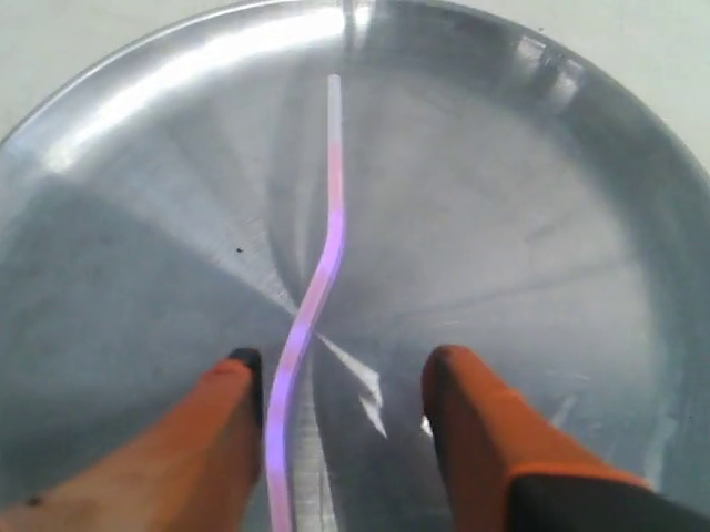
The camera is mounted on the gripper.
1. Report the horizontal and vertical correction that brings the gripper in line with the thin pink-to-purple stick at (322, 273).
0.9 centimetres left, 0.1 centimetres up
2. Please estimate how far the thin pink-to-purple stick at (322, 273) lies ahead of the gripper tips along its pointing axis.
about 6.1 centimetres
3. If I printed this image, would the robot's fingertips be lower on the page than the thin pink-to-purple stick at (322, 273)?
yes
